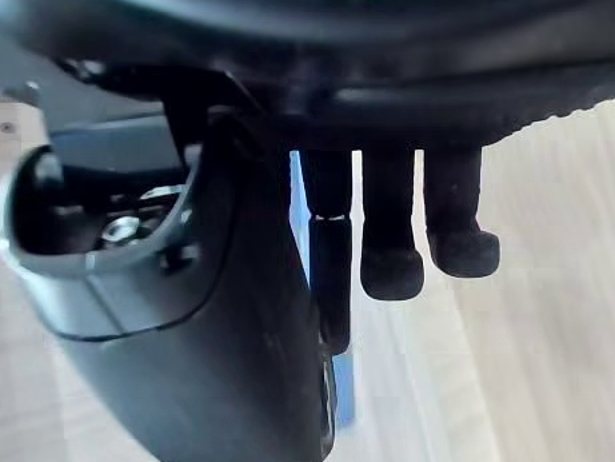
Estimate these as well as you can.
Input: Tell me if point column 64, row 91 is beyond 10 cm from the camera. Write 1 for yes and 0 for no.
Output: 0
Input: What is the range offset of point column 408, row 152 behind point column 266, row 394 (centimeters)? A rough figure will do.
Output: approx. 6 cm
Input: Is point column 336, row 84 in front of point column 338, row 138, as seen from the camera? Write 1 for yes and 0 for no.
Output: 1
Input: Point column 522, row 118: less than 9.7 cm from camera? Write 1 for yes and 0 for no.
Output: 1
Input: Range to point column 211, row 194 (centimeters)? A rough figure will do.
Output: approx. 5 cm
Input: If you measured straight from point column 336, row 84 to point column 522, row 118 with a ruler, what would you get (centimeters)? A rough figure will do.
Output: approx. 3 cm
